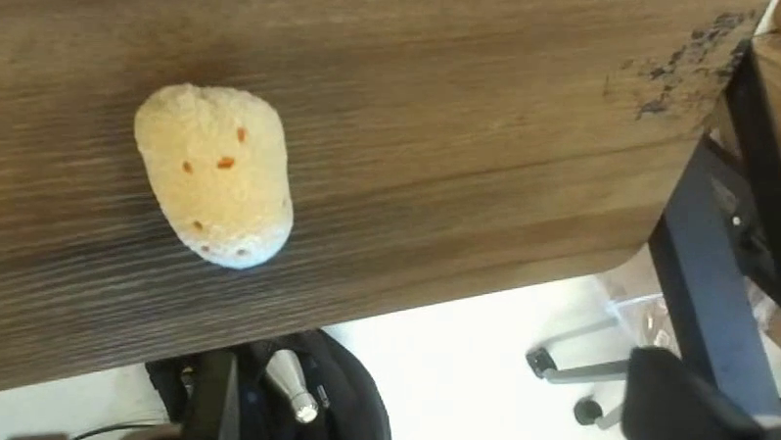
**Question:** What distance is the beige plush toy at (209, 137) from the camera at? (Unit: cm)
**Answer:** 17.7 centimeters

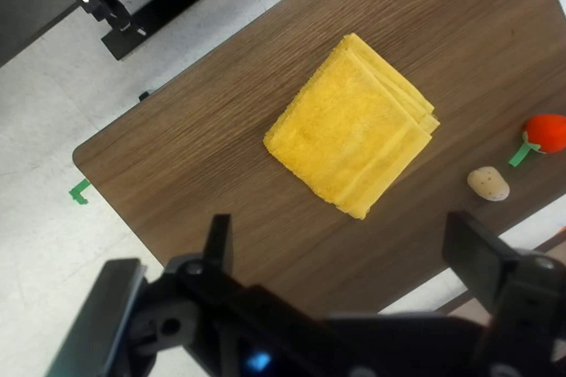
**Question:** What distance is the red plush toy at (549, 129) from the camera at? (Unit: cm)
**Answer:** 51.3 centimeters

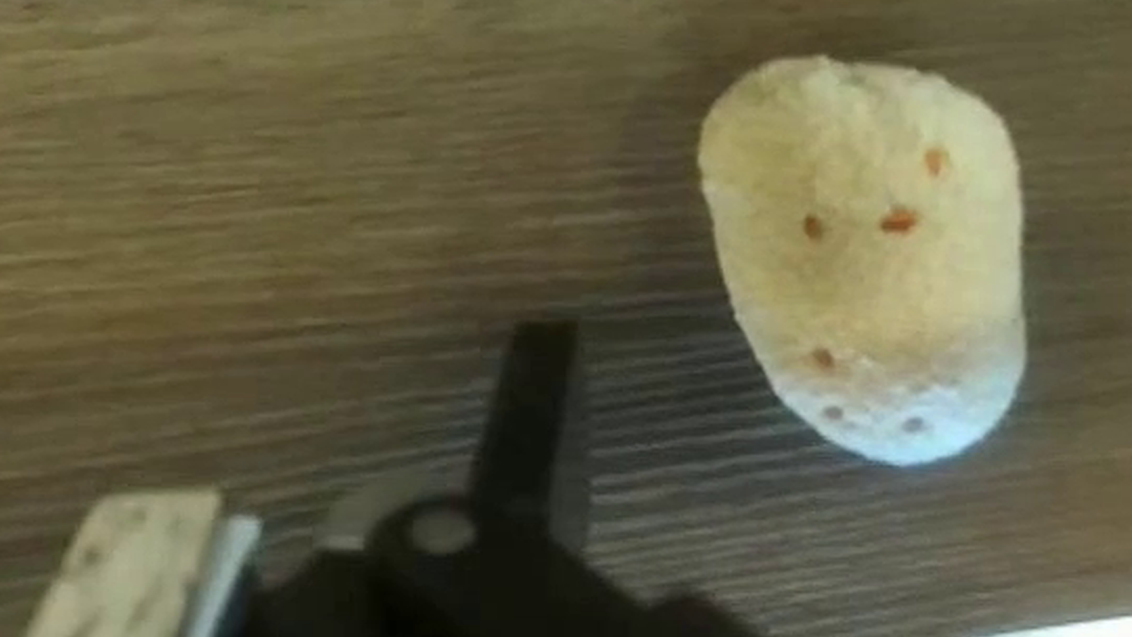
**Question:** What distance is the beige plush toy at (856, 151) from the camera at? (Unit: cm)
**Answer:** 17.7 centimeters

